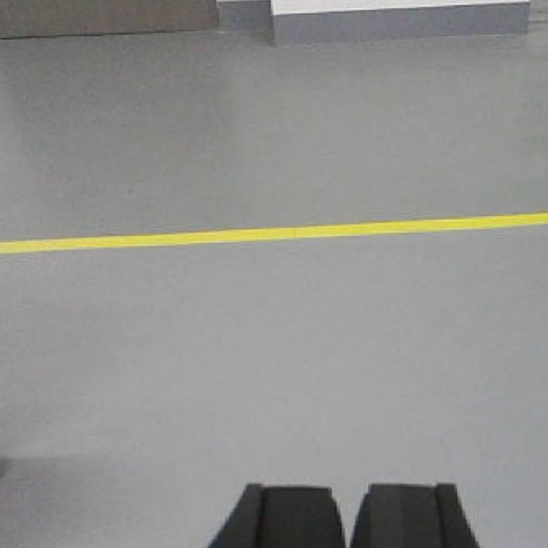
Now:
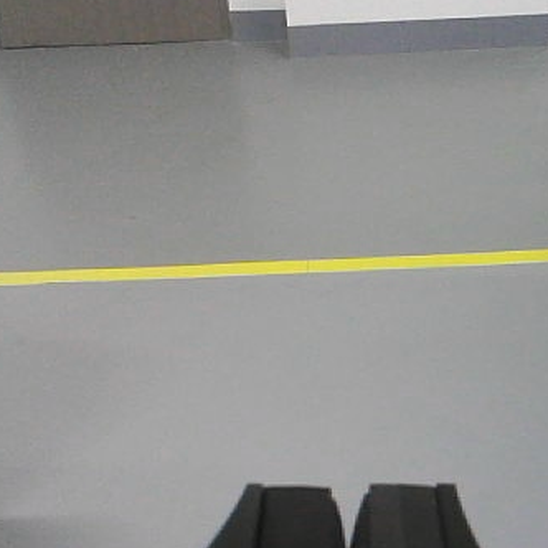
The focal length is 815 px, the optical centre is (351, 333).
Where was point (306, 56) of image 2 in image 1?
[290, 44]
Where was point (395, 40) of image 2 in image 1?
[375, 28]
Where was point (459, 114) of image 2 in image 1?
[437, 96]
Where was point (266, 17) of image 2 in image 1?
[252, 7]
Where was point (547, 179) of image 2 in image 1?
[518, 153]
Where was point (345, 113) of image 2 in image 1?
[329, 95]
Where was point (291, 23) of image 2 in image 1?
[277, 12]
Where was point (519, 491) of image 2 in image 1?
[489, 420]
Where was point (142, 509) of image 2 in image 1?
[148, 442]
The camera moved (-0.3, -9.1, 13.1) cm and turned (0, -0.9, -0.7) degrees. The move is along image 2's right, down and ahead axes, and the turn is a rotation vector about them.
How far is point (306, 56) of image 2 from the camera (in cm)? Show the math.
In image 1: (290, 44)
Lens distortion: small
Without the rotation = (290, 44) rotated by (0, 0.9, 0.7) degrees = (306, 44)
Disparity in y = 44 - 56 = -12 px
Pixels from centre = 44 - 333 = -289 px
Depth = (focal length * move down - pixels from centre * move ahead) / disparity = (815 * (-9.1) - (-289) * 13.1) / (-12) = (-7416.5 - (-3785.9)) / (-12) = -3630.6 / (-12) = 302.6 cm
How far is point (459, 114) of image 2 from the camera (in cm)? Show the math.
In image 1: (437, 96)
Lens distortion: small
Without the rotation = (437, 96) rotated by (0, 0.9, 0.7) degrees = (453, 97)
Disparity in y = 97 - 114 = -17 px
Pixels from centre = 97 - 333 = -236 px
Depth = (focal length * move down - pixels from centre * move ahead) / disparity = (815 * (-9.1) - (-236) * 13.1) / (-17) = (-7416.5 - (-3091.6)) / (-17) = -4324.9 / (-17) = 254.4 cm
